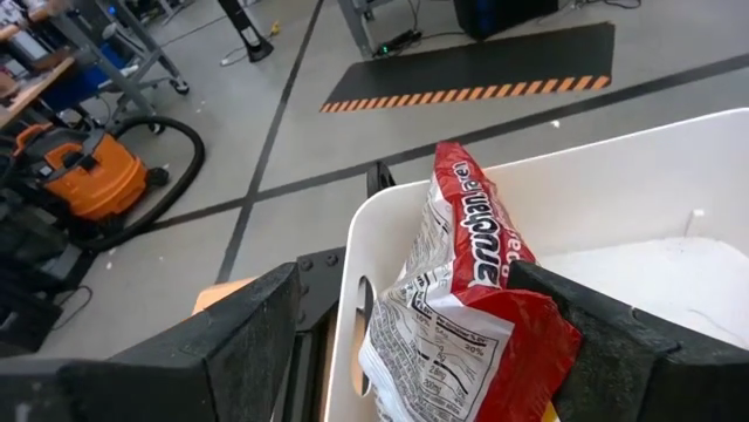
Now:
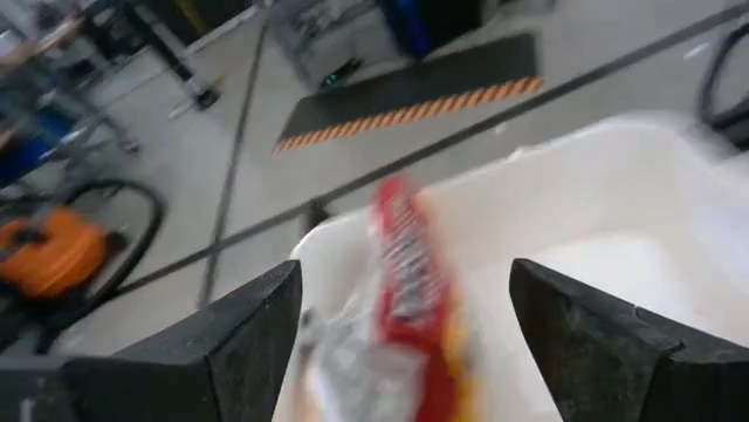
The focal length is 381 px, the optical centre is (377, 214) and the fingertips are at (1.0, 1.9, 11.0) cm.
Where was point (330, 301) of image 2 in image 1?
[382, 273]
